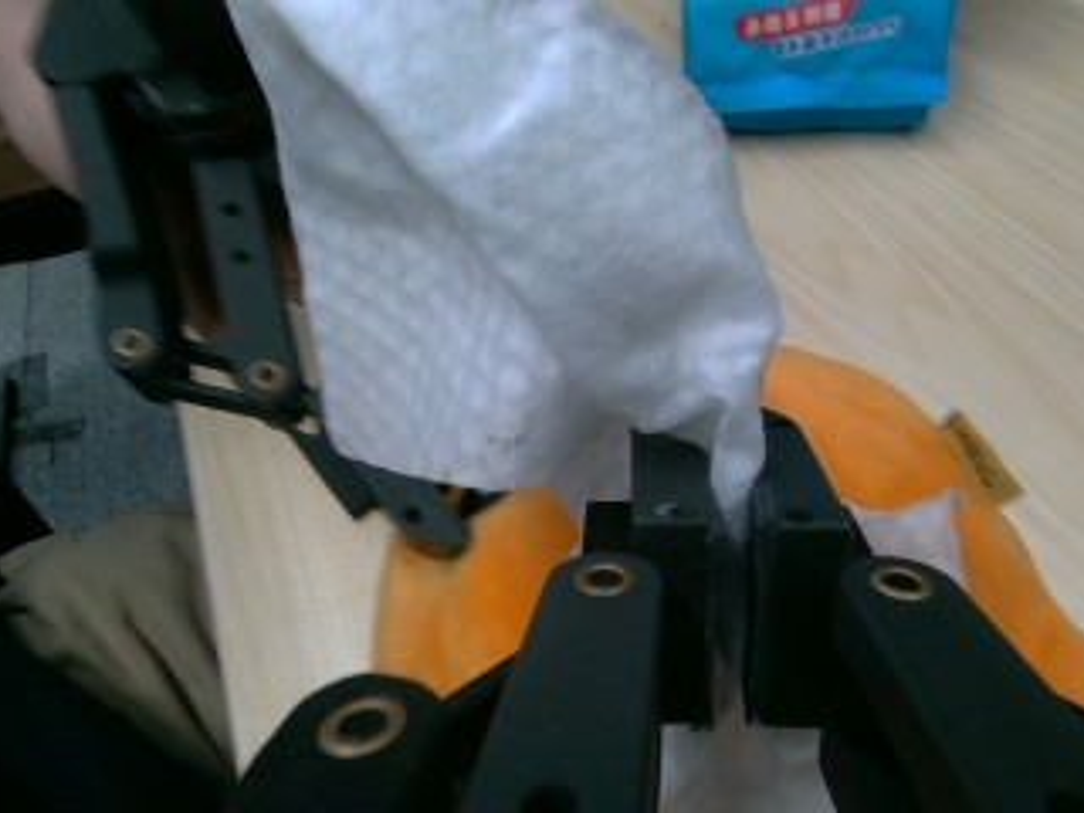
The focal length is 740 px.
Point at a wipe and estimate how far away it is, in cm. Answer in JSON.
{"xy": [543, 313], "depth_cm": 8.3}
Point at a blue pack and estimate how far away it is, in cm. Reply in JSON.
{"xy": [797, 62], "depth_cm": 30.8}
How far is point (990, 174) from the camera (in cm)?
30.8
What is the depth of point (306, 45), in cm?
7.3
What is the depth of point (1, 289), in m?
1.364
